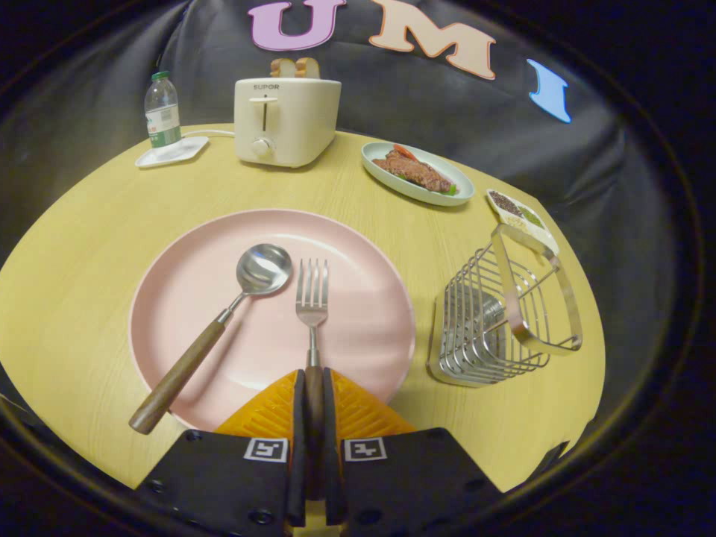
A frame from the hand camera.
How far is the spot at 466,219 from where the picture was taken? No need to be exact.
About 35 cm.
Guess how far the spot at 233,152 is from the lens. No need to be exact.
About 35 cm.
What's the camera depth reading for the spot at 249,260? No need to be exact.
About 18 cm.
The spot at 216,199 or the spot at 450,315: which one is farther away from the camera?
The spot at 216,199.
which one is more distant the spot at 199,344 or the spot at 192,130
The spot at 192,130.
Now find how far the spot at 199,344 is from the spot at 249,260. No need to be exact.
About 9 cm.
